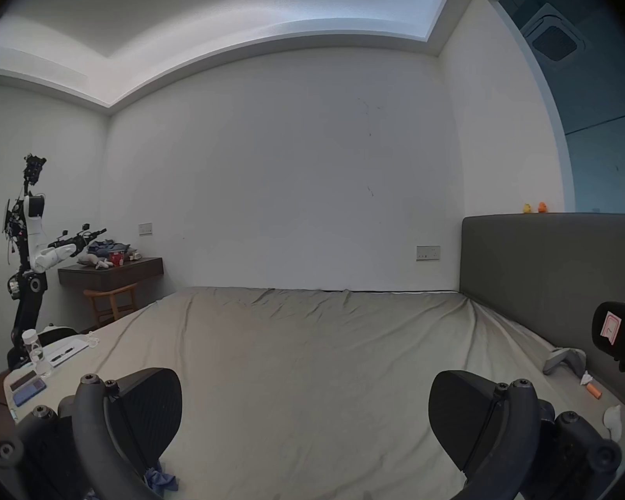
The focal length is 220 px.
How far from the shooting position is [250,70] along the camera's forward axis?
4.295 ft

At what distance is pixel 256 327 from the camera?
2.908 ft

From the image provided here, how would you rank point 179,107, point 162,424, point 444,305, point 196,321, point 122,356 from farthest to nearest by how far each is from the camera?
point 179,107, point 444,305, point 196,321, point 122,356, point 162,424

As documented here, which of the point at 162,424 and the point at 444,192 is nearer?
the point at 162,424

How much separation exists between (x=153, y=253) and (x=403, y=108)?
7.198 ft

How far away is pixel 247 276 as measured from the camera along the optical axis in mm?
1466

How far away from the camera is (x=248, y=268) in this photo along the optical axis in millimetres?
1460

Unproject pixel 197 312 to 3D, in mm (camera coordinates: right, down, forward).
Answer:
(-591, 318, 1015)

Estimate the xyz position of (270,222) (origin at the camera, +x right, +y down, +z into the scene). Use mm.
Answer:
(-274, -182, 1411)

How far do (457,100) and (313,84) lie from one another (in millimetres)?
1016

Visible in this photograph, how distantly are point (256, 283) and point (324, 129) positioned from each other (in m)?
1.123

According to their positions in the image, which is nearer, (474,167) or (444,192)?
(474,167)

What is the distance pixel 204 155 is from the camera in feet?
4.609

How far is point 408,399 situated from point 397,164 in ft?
4.260

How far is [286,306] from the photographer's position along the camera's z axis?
44.73 inches

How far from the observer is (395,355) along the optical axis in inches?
25.24

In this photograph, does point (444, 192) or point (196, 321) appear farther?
point (444, 192)

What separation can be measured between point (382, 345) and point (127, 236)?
2.141 m

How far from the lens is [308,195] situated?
1372 millimetres

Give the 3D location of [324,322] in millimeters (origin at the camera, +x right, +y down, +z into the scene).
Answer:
(54, 316, 935)

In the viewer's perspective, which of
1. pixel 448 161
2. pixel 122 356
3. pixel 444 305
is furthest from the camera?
pixel 448 161

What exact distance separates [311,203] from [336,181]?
0.686 feet

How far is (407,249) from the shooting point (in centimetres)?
134.8
